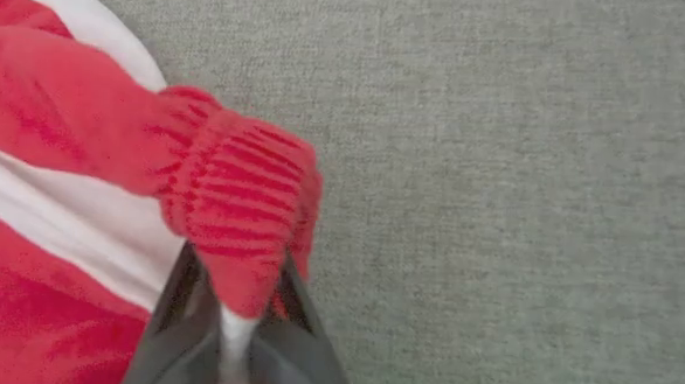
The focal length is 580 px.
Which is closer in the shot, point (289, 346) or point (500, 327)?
point (289, 346)

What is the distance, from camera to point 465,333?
13.0cm

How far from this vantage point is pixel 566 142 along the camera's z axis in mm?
149

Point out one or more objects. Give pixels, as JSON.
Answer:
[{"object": "gathered elastic waistband", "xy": [241, 187]}]

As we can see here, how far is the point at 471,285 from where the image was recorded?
0.442 feet

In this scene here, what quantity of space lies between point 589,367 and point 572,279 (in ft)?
0.06

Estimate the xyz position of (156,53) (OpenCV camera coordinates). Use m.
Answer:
(-0.060, -0.045, 0.177)

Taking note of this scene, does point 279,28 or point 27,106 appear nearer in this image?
point 27,106

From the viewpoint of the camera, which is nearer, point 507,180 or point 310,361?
point 310,361

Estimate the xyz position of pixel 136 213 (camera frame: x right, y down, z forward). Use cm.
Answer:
(-4.6, 0.5, 12.3)

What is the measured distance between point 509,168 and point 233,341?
9.0 cm

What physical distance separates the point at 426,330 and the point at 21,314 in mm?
93

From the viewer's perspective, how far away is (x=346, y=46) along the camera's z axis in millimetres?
170

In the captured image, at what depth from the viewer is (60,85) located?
13.2 cm

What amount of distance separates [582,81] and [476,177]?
3.9cm

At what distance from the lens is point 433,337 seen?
130 millimetres

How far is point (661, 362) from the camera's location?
0.12 m

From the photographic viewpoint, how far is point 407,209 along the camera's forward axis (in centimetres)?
14.4
